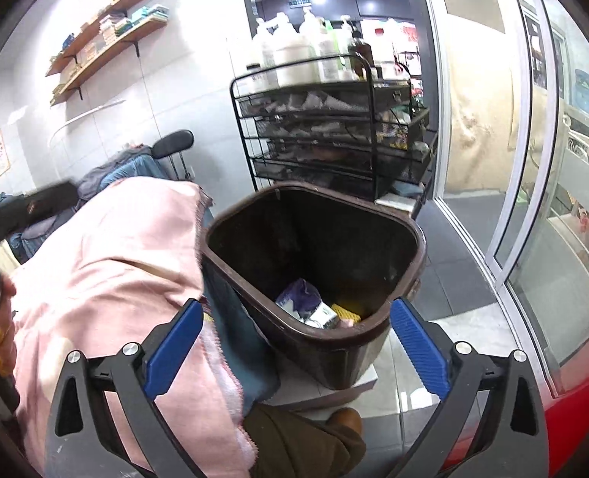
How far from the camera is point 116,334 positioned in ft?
0.467

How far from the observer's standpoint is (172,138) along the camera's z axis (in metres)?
1.146

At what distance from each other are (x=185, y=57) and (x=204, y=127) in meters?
0.483

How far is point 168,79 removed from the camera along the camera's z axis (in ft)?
3.310

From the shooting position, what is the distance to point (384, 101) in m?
0.439

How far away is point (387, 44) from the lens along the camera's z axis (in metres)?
0.472

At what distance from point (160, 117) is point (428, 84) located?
167.4 cm

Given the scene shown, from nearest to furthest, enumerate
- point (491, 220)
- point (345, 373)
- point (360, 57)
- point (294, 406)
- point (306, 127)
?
point (345, 373)
point (360, 57)
point (294, 406)
point (306, 127)
point (491, 220)

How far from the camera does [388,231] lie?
0.310 metres

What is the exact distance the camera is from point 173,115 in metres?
1.163

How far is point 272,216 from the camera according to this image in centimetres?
43.6

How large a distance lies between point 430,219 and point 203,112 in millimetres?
1500

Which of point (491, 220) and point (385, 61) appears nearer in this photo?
point (385, 61)

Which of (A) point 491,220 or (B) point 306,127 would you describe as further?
(A) point 491,220

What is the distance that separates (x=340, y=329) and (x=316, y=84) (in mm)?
528

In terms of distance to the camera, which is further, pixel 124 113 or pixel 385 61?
pixel 124 113

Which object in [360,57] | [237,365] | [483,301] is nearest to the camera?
[237,365]

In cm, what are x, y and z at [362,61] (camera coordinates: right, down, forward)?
(13.4, -35.1, 35.1)

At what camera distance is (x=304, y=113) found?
53.1 centimetres

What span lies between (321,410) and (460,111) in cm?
166.5

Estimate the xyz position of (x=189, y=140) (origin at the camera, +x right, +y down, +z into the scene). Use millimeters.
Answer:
(-598, -560, 1150)

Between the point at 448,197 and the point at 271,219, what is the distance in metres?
1.488

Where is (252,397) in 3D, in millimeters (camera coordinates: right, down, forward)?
(-52, 194, 236)
